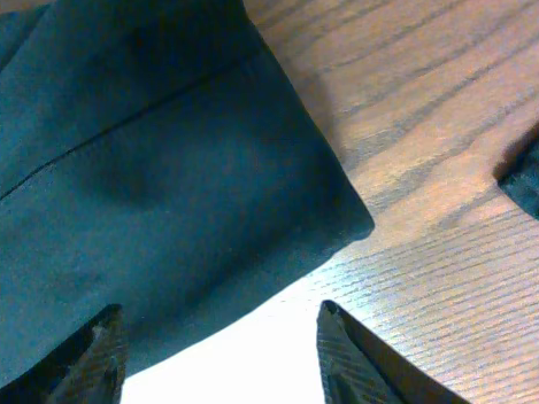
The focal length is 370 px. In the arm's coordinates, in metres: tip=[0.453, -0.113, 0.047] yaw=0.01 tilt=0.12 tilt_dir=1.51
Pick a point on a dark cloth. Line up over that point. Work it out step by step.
Dark cloth: pixel (100, 169)
Where the gripper would land: (217, 243)
Gap right in the image ≈ -0.043 m
Gap up in the image ≈ 0.029 m
Image right, in the arm's axes = (cos(yaw), sin(yaw)) = (cos(0.01), sin(0.01)) = (1.000, 0.010)
Image up, in the arm's axes = (-sin(yaw), cos(yaw)) = (-0.010, 1.000)
Move = gap right × image right + gap up × image up = -0.043 × (1.000, 0.010) + 0.029 × (-0.010, 1.000) = (-0.043, 0.029) m
Target = tip + move = (0.453, -0.113) + (-0.043, 0.029) = (0.410, -0.084) m
Length of the move = √((-0.043)² + 0.029²) = 0.052 m
Lined up to begin with (within 0.02 m)? 0.052 ≥ 0.02, so no
